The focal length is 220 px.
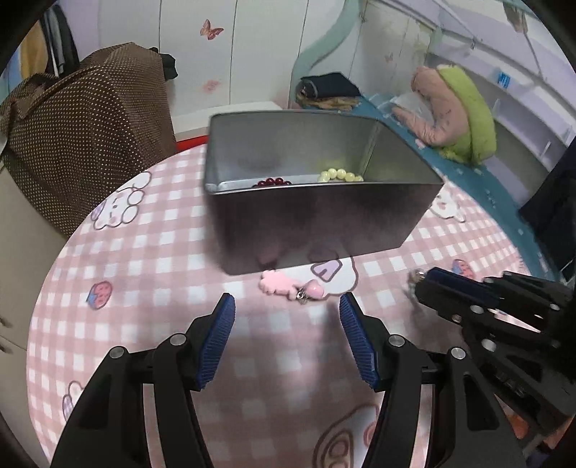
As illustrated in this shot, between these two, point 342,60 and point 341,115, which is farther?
point 342,60

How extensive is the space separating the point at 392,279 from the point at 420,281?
0.88 inches

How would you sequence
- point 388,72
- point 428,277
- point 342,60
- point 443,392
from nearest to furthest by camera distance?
point 443,392 → point 428,277 → point 342,60 → point 388,72

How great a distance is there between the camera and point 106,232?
5.76 inches

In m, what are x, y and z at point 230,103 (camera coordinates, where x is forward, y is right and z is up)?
(1.133, -0.360, 0.834)

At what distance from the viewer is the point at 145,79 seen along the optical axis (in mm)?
461

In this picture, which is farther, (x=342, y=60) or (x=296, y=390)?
(x=342, y=60)

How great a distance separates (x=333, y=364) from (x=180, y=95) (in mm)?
1390

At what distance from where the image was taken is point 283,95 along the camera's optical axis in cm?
121.4

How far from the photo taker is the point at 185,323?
11.7cm

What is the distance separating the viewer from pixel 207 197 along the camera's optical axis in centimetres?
8.9

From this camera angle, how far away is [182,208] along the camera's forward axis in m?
0.170

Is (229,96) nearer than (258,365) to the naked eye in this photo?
No

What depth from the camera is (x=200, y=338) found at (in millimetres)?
77

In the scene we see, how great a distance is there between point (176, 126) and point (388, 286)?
46.83 inches

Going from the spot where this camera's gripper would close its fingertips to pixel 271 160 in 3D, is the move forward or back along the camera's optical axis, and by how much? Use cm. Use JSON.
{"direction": "forward", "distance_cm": 5.3}

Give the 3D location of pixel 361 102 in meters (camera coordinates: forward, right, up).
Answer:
(1.291, 0.507, 0.978)

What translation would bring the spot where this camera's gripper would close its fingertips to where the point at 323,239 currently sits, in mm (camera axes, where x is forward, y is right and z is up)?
(1, 20, 36)

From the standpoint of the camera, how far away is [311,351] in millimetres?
116

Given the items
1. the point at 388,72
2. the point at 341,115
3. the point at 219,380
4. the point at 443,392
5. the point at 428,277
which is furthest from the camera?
the point at 388,72

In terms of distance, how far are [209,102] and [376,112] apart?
3.435ft

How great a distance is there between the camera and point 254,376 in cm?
10.4

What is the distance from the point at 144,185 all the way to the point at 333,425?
0.249 metres

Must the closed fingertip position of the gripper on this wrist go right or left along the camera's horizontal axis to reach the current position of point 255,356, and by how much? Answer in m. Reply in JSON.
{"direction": "left", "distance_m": 0.018}

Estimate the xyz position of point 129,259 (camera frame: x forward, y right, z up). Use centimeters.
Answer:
(13.6, -12.0, -1.4)

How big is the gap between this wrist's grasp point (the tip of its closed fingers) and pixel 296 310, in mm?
8

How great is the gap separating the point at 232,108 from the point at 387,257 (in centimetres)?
127.9
